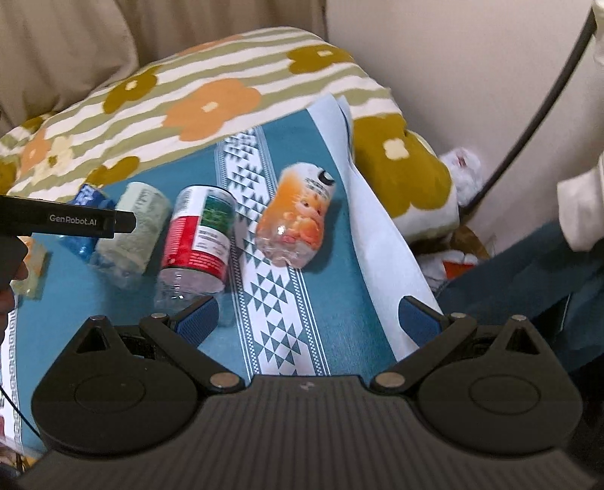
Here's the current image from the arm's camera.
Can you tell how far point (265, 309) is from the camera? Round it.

about 0.25 metres

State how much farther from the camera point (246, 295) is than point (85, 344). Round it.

about 0.20 metres

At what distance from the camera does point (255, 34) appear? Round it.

about 0.97 metres

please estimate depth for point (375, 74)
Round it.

about 0.91 metres

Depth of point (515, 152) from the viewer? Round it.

about 0.33 metres

